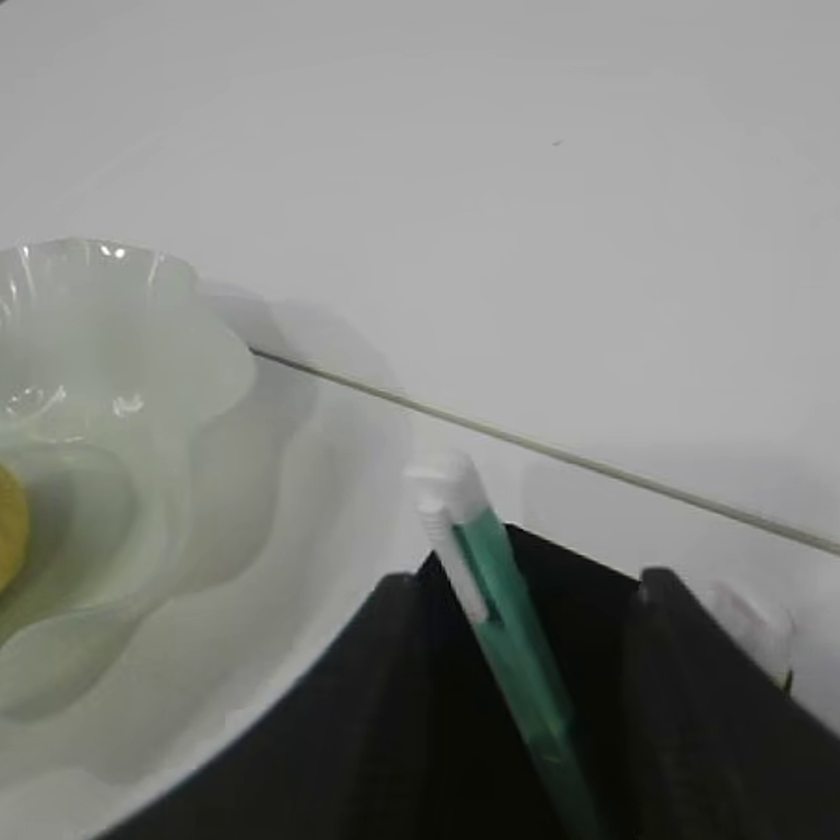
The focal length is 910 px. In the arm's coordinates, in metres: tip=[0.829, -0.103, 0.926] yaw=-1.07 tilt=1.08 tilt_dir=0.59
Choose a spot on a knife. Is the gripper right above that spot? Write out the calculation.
Knife: at (507, 630)
Spot straight below the gripper: (601, 817)
Offset right in the picture ≈ -0.012 m
Offset up in the picture ≈ 0.025 m
Picture right, in the arm's axes = (cos(yaw), sin(yaw)) = (cos(-1.07), sin(-1.07)) = (0.480, -0.877)
Picture up, in the arm's axes = (-sin(yaw), cos(yaw)) = (0.877, 0.480)
Move = offset right × picture right + offset up × picture up = -0.012 × (0.480, -0.877) + 0.025 × (0.877, 0.480) = (0.016, 0.023) m
Goal = tip + move = (0.829, -0.103) + (0.016, 0.023) = (0.845, -0.080) m
Distance to move = √(0.016² + 0.023²) = 0.028 m
Lined up (within 0.02 m)? 0.028 ≥ 0.02, so no
